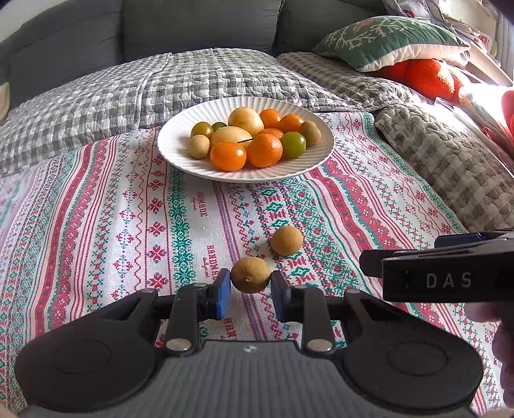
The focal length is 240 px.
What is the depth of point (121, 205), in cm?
22.4
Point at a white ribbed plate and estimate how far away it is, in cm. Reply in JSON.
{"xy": [180, 160], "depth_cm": 23.2}
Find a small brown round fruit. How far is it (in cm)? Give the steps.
Position in the image: (251, 274)
Edge pixels: (246, 293), (254, 257)
Size in the image = sqrt((254 - 246)^2 + (293 - 257)^2) = 37 px
Physical size: about 2.4 cm
Depth = focal length * physical size / size in the image = 240 * 2.4 / 37 = 15.6 cm
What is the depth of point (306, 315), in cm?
7.8
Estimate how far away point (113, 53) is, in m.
0.598
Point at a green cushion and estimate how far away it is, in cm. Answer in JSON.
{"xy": [391, 42], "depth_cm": 34.8}
